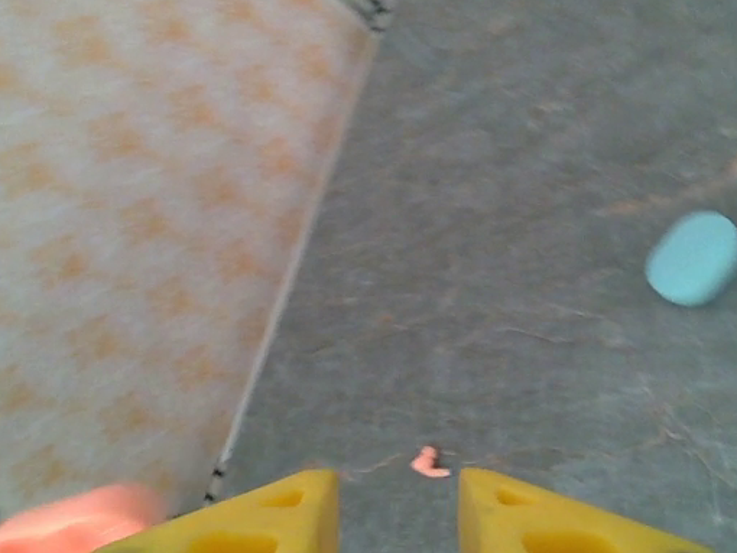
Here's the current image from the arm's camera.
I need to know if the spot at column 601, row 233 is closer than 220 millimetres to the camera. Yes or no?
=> no
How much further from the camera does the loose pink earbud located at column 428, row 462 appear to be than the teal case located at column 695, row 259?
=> Something like 109 millimetres.
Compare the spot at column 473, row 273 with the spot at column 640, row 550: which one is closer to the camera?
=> The spot at column 640, row 550.
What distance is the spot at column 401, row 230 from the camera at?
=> 569 millimetres.
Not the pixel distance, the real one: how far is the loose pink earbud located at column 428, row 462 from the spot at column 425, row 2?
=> 536 millimetres or so.
